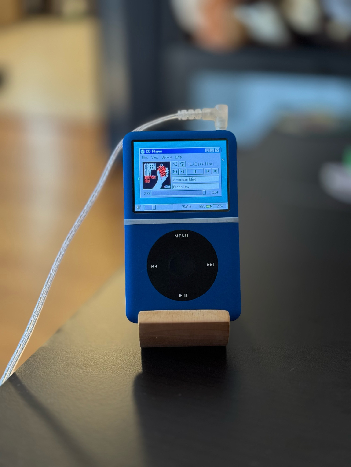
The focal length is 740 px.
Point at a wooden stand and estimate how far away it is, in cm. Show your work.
Location: (184, 327)
Edge pixels: (139, 328), (228, 327)
Size in pixels = √((228 − 139)² + (328 − 327)²) = 89 px
Actual size ≈ 4.7 cm
Depth = focal length × actual size ÷ size in pixels = 740 × 4.7 ÷ 89 = 39.1 cm
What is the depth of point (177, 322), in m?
0.38
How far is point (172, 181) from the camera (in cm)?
41.3
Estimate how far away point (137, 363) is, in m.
0.39
